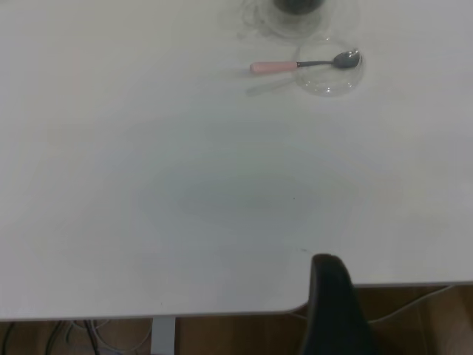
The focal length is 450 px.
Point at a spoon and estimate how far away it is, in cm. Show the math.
Location: (349, 59)
Endpoints: (252, 72), (360, 57)
Span in pixels = sqrt((360 - 252)^2 + (72 - 57)^2) = 109 px
True span ≈ 13.4 cm
Distance = focal length * true span / span in pixels = 450 * 13.4 / 109 = 55.3 cm
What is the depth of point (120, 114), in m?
0.550
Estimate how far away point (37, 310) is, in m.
0.461
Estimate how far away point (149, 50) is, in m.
0.588
